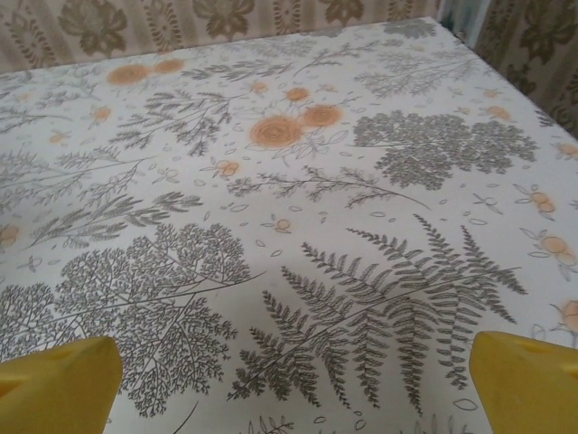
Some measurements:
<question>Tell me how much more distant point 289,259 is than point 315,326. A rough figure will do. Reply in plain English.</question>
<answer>The depth gap between point 315,326 and the farther point 289,259 is 26 mm.</answer>
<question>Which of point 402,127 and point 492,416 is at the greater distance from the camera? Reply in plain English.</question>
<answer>Seen from the camera, of point 402,127 and point 492,416 the further one is point 402,127.</answer>
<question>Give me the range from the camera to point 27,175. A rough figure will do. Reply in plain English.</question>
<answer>The depth of point 27,175 is 256 mm.</answer>
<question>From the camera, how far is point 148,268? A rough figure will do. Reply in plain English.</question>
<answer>The range from the camera to point 148,268 is 200 mm.</answer>
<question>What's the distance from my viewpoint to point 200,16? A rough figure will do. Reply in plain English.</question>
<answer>Measured from the camera, point 200,16 is 393 mm away.</answer>
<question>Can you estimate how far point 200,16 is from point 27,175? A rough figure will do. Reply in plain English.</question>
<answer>The estimated distance from point 200,16 to point 27,175 is 255 mm.</answer>
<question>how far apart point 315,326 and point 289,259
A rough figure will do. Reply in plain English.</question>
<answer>The segment joining point 315,326 and point 289,259 has a length of 42 mm.</answer>
